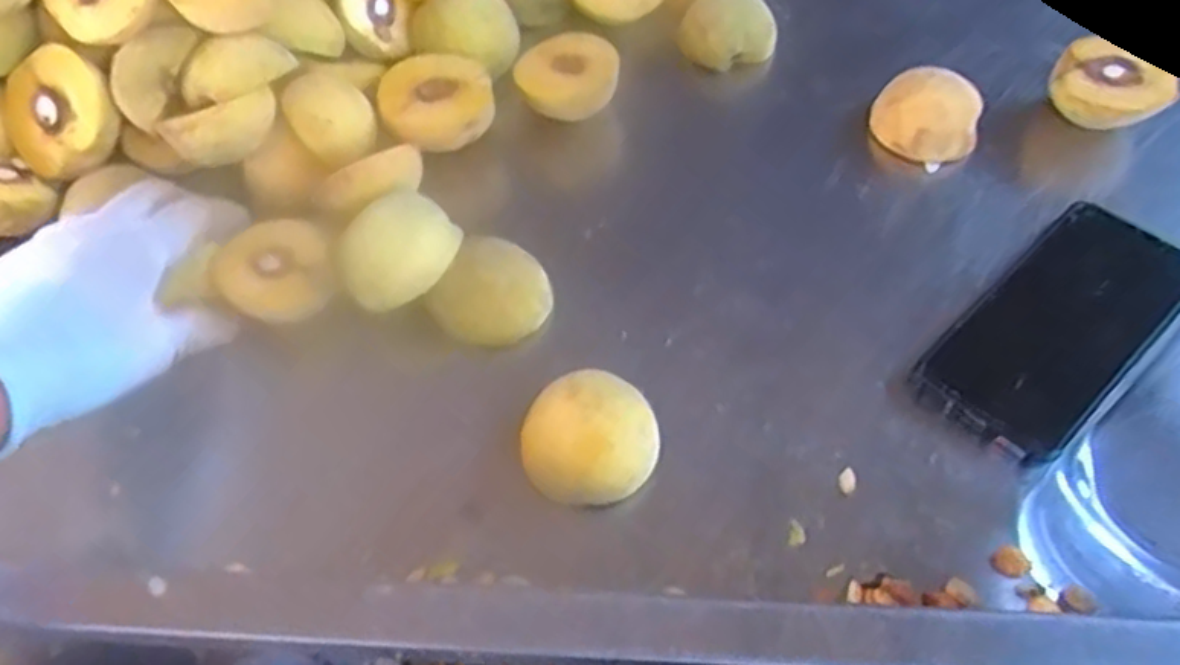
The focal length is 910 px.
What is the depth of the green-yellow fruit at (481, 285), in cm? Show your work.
Edges: (448, 267), (539, 329)
Real size ~ 5.9 cm
Apparent size = sqrt((539 - 448)**2 + (329 - 267)**2) = 110 px
Depth = focal length * real size / apparent size = 910 * 5.9 / 110 = 48.8 cm
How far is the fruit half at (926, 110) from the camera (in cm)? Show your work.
Edges: (869, 113), (982, 113)
Real size ~ 6.9 cm
Apparent size = 982 - 869 = 113 px
Depth = focal length * real size / apparent size = 910 * 6.9 / 113 = 55.6 cm
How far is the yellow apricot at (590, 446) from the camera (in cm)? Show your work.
Edges: (518, 437), (661, 438)
Real size ~ 6.8 cm
Apparent size = sqrt((661 - 518)**2 + (438 - 437)**2) = 143 px
Depth = focal length * real size / apparent size = 910 * 6.8 / 143 = 43.3 cm
